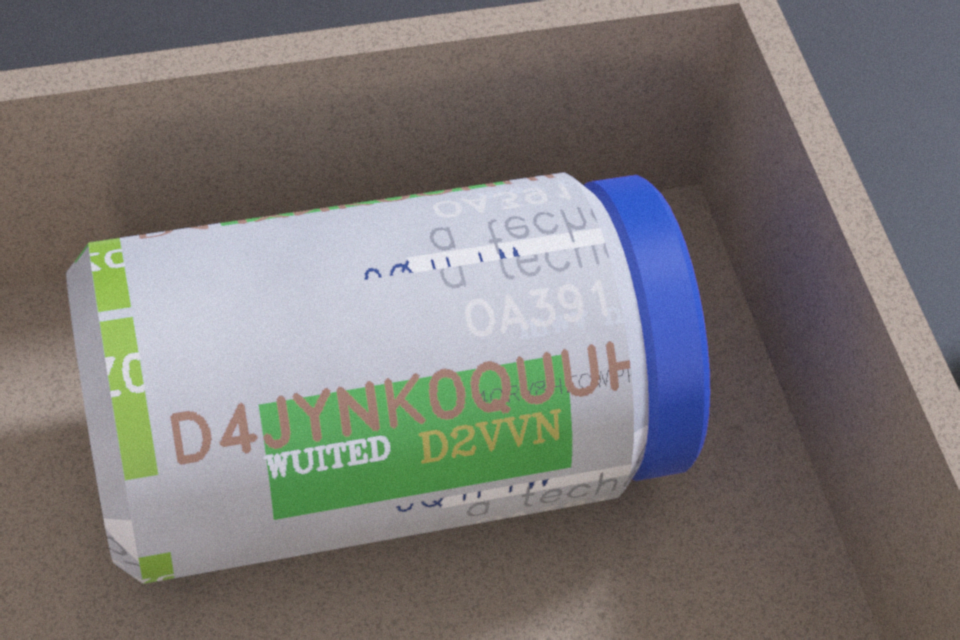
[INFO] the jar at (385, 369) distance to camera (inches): 16
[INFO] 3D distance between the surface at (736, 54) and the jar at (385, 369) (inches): 6
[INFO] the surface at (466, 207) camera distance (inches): 17
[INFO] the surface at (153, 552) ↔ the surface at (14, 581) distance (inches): 2
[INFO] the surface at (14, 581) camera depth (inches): 18
